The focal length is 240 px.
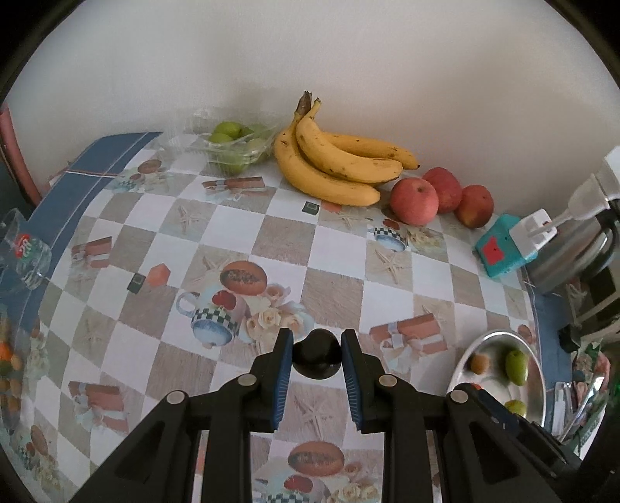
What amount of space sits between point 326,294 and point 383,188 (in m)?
0.225

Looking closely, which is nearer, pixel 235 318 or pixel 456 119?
pixel 235 318

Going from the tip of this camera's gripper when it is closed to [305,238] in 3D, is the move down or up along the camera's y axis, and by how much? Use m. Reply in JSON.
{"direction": "up", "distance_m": 0.076}

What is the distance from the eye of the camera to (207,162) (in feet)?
1.116

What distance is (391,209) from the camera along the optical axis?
35.0 cm

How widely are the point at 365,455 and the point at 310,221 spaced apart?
280 millimetres

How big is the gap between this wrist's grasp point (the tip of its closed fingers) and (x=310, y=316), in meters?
0.114

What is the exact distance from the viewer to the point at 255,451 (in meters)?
0.170

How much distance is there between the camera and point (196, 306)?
228 millimetres

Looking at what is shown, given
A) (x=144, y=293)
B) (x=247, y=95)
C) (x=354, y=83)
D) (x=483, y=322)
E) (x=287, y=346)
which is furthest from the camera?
(x=247, y=95)

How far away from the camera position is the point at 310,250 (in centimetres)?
28.0

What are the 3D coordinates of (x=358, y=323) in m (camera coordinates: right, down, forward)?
(0.047, 0.055, 0.248)

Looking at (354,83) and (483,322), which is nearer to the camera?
(483,322)

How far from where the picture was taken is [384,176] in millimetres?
301

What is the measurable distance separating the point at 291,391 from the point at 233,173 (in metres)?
0.306

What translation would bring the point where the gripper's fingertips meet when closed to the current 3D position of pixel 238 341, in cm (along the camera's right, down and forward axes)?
(-7.5, 3.3, 9.0)

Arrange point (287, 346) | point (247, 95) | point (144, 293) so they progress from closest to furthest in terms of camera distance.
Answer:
point (287, 346) → point (144, 293) → point (247, 95)

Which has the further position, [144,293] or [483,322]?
[483,322]

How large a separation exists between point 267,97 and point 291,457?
0.511 m

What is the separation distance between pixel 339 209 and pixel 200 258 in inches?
7.75

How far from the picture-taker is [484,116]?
27.4 centimetres

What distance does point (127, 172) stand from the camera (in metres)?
0.305

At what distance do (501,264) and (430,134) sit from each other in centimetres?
25.2

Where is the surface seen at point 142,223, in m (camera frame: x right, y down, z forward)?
(-0.236, -0.068, 0.260)

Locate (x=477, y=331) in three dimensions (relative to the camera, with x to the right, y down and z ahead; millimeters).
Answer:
(225, 81, 265)

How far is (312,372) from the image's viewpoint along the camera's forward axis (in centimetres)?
11.8

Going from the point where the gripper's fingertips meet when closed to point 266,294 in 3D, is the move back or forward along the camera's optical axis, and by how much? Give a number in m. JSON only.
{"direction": "forward", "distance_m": 0.118}
